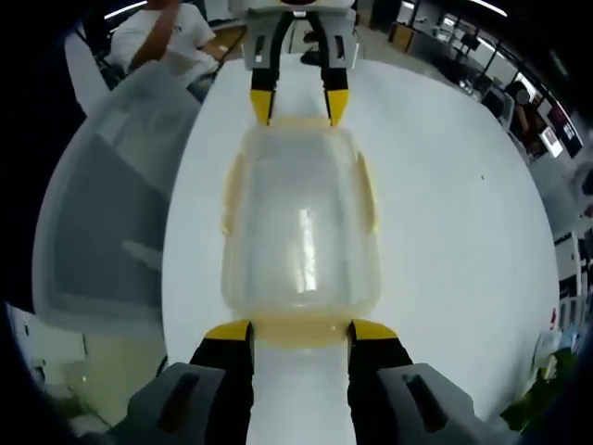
* **depth reading for the surface at (252,283):** 17.3 centimeters
* **depth reading for the surface at (177,101):** 27.1 centimeters
* **depth reading for the surface at (441,316):** 18.9 centimeters
* **depth reading for the surface at (363,83):** 36.4 centimeters
* **depth reading for the surface at (427,301):** 19.7 centimeters
* **depth reading for the surface at (453,280):** 20.6 centimeters
* **range to the surface at (446,112):** 36.3 centimeters
